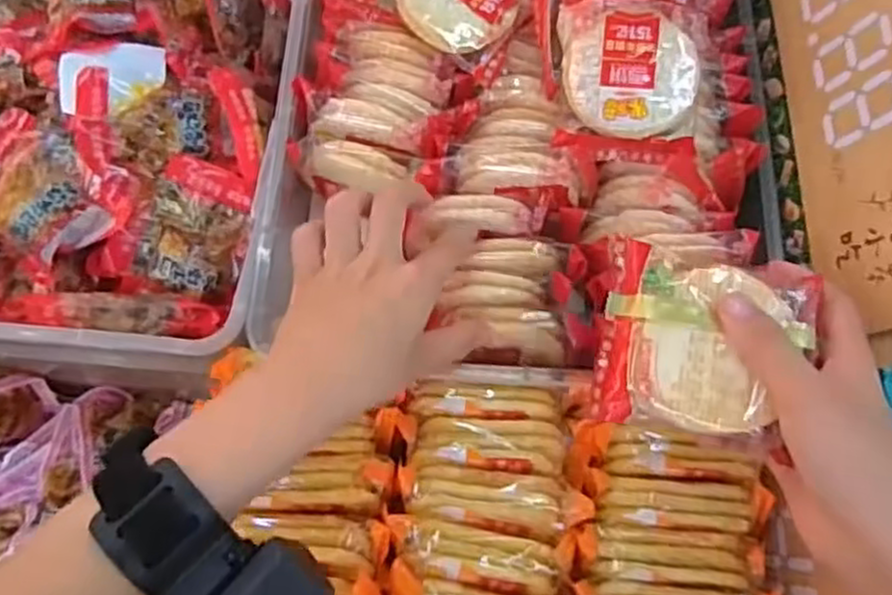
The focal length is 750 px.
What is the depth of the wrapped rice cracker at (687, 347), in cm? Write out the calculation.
Edges: (599, 338), (817, 338)
Actual span: about 10.1 cm
Apparent span = 817 - 599 = 218 px
Distance = focal length * actual span / apparent span = 750 * 10.1 / 218 = 34.7 cm
